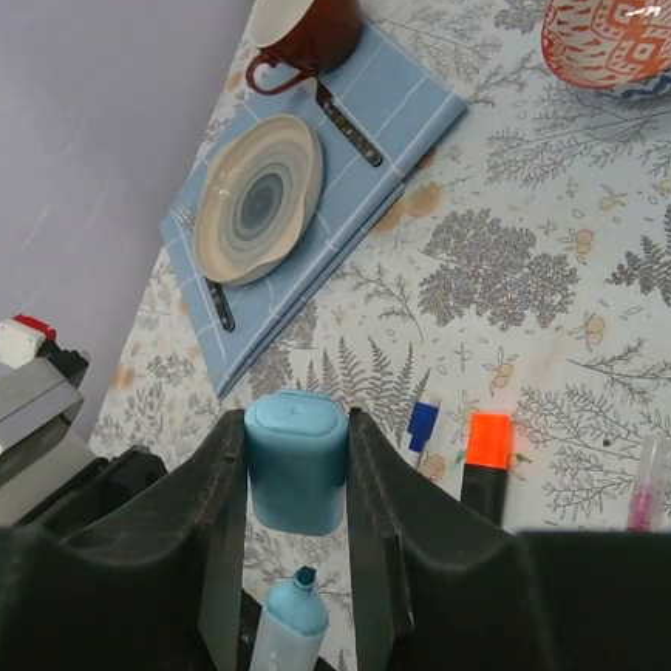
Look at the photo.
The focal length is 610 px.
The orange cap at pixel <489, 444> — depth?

36.6cm

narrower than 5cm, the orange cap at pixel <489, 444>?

Yes

